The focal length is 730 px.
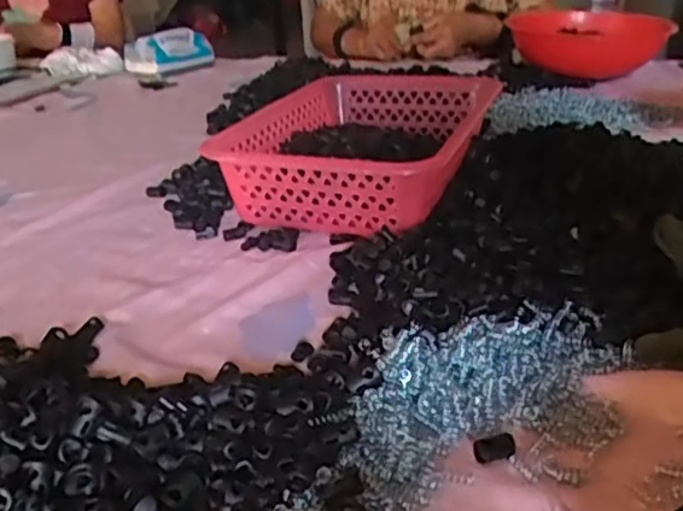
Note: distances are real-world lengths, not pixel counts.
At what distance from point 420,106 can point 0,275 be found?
0.447 meters

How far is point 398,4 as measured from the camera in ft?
4.254

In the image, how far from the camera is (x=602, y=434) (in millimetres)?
381

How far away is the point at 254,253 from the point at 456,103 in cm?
29.8

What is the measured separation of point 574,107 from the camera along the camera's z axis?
88.1cm

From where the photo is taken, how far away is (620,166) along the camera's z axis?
631 millimetres

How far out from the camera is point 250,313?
51.7 cm

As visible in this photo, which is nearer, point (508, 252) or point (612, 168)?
point (508, 252)

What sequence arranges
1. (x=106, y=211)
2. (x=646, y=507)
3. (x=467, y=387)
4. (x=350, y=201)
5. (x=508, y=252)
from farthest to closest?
(x=106, y=211)
(x=350, y=201)
(x=508, y=252)
(x=467, y=387)
(x=646, y=507)

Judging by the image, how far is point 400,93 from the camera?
0.786m

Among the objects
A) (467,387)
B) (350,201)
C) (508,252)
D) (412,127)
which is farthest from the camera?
(412,127)

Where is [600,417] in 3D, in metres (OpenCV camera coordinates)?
(0.140, 0.088, 0.392)

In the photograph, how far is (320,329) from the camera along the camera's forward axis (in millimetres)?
492

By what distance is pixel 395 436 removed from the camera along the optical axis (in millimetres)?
372

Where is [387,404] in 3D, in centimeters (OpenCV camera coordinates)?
(2.5, 8.0, 39.2)

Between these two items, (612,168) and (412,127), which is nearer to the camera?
(612,168)

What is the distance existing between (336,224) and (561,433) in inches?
10.90

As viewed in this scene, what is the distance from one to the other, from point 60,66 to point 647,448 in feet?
3.970

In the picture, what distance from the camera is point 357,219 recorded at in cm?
58.9

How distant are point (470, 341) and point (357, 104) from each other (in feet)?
1.447

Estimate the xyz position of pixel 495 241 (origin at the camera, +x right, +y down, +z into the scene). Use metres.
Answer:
(0.115, -0.010, 0.542)

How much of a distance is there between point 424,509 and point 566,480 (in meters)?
0.073

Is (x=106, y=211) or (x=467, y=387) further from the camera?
(x=106, y=211)
